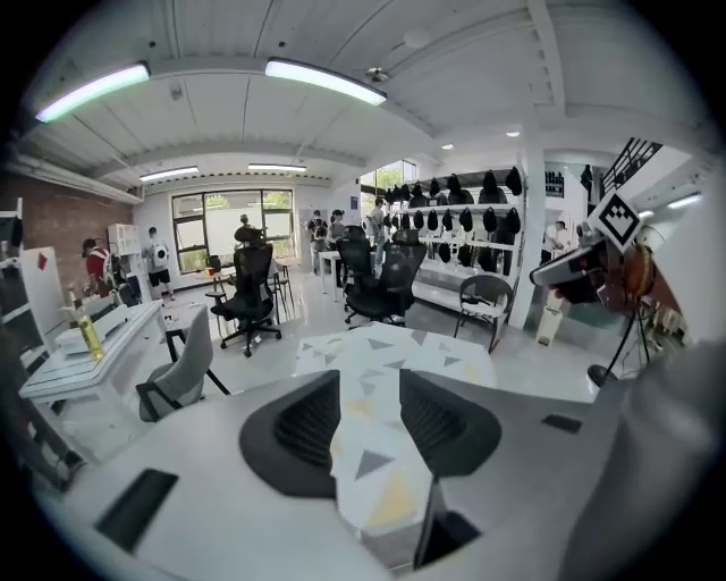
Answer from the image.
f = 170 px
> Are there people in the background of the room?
Yes, several people.
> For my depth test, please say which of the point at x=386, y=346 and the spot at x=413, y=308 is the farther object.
spot at x=413, y=308
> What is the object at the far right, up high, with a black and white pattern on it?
It is a square marker with a black and white pattern, tilted like a diamond.
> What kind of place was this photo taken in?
A bright indoor workspace or workshop.
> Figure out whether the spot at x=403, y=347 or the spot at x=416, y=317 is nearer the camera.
spot at x=403, y=347
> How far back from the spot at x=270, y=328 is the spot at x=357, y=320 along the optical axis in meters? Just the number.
0.46
